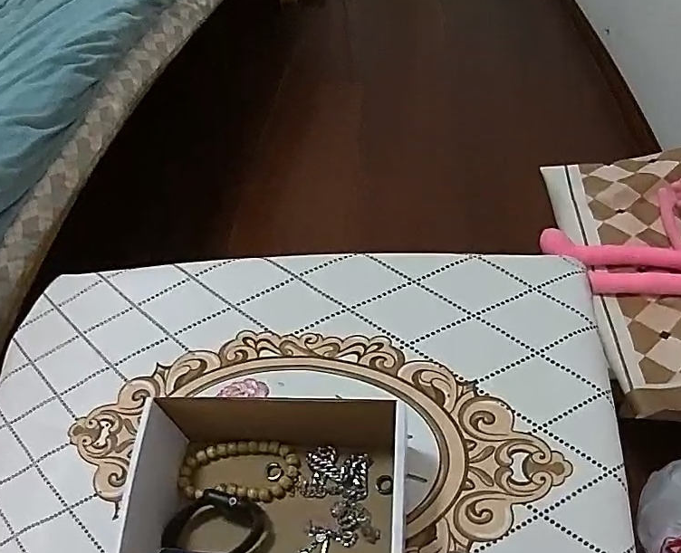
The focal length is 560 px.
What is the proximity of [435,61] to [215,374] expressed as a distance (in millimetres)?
1480

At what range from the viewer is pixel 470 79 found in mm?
1578

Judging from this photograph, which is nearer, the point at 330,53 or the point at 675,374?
the point at 675,374

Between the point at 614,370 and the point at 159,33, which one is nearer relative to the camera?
the point at 614,370

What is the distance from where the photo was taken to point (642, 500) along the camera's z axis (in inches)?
26.24

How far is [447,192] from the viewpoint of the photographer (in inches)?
49.00

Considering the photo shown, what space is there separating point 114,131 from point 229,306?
55.7cm

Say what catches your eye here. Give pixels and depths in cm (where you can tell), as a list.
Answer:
- black bracelet [217,532]
- box [265,496]: 37.2 cm

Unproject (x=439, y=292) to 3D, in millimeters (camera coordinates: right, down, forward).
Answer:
(85, 14, 478)

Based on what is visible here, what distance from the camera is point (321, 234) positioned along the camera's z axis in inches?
47.19

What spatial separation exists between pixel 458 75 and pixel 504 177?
1.664 ft

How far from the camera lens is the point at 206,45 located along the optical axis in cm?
196.7

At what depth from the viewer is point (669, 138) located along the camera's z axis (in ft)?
3.619

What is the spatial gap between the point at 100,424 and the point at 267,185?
95.3 cm

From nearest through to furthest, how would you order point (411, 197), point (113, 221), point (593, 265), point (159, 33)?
point (593, 265), point (159, 33), point (411, 197), point (113, 221)

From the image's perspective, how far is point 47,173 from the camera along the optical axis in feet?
2.388

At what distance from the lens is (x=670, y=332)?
0.670 meters

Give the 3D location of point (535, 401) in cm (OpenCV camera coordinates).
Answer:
(14.8, 9.3, 39.8)
